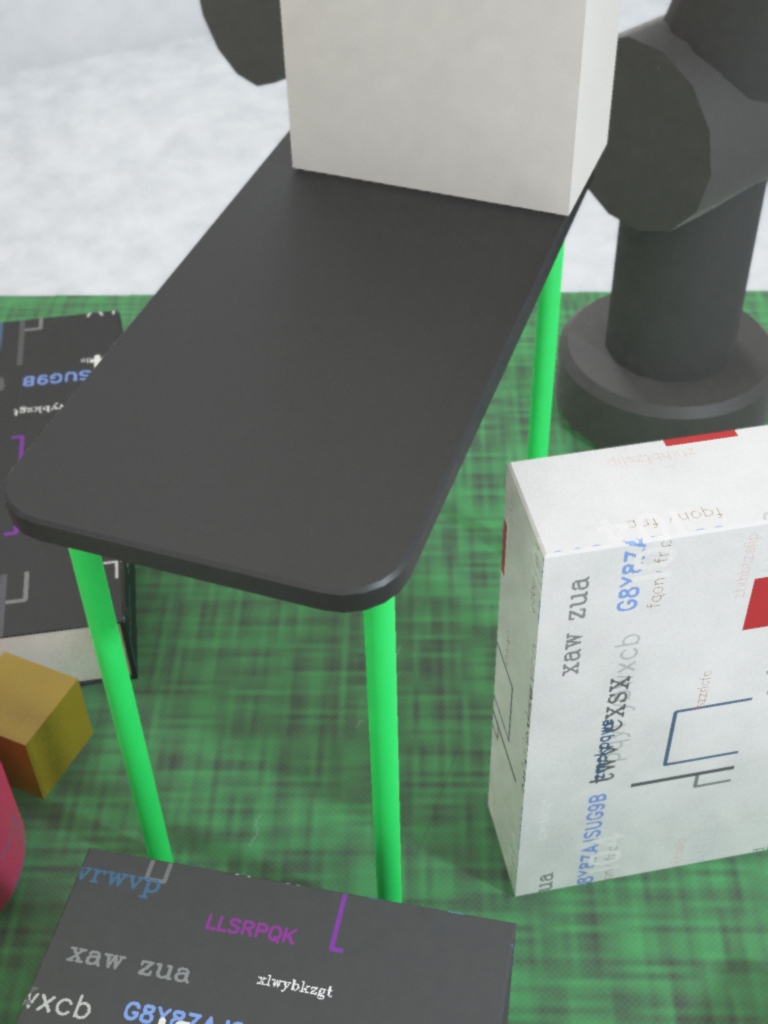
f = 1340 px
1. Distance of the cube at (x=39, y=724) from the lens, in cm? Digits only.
48.4
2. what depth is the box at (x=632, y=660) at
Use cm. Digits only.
38.8
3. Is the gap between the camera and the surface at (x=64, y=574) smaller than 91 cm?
Yes.
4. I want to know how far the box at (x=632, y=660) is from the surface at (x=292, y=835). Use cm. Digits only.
16.3
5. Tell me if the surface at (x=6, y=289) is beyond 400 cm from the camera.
No.
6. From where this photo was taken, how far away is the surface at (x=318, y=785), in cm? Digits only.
50.3
